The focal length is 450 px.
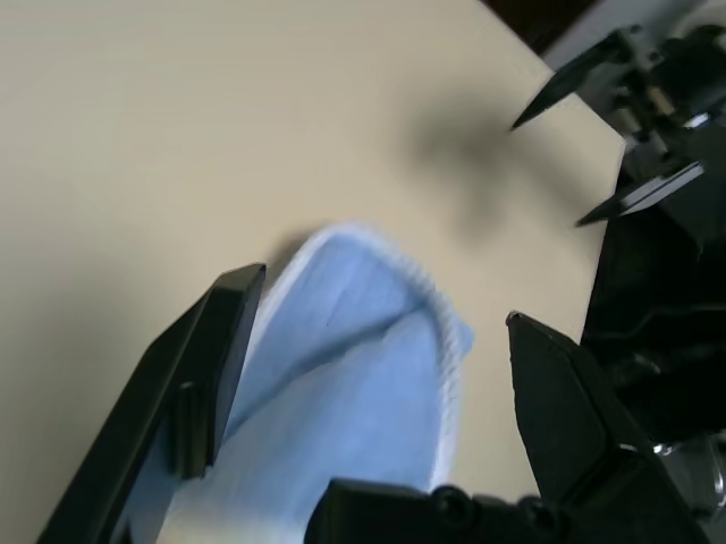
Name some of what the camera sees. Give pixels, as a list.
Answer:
- towel [340,373]

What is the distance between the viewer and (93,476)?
0.061m
